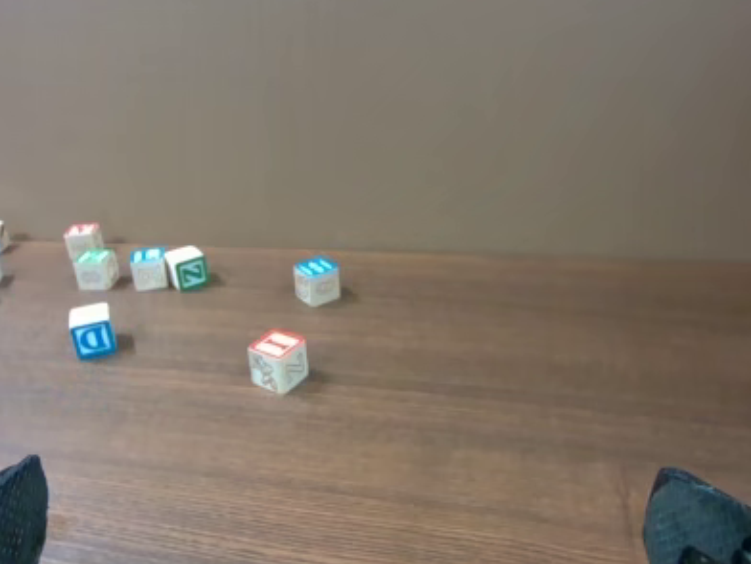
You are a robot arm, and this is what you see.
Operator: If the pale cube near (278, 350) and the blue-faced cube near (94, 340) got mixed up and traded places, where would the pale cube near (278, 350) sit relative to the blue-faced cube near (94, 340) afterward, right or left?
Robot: Left.
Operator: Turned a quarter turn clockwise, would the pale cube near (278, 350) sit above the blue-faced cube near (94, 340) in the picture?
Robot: No.
